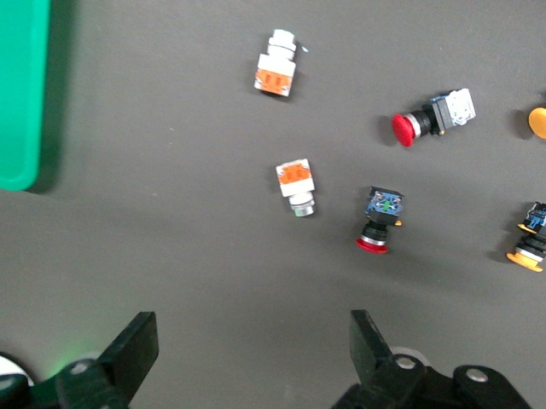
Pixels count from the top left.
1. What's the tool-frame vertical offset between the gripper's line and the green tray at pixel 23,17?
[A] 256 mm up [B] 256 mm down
[A]
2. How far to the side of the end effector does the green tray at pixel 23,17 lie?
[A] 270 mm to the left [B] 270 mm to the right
[A]
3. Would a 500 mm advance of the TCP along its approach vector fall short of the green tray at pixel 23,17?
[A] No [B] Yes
[A]
